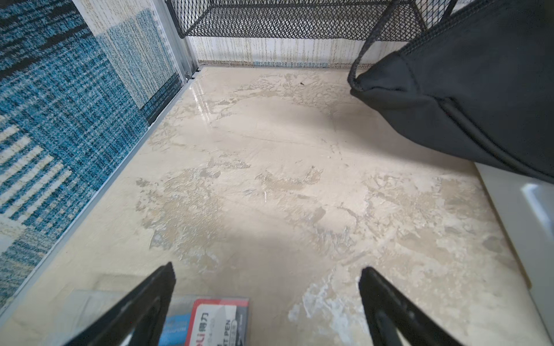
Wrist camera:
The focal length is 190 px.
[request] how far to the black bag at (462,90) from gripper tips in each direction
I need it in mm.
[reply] right by 108 mm, then up by 76 mm, then forward by 51 mm
